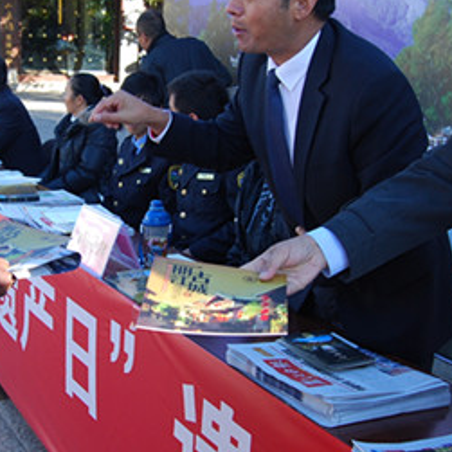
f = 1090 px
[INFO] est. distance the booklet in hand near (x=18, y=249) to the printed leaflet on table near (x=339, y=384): 0.74 meters
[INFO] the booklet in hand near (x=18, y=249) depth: 2.15 meters
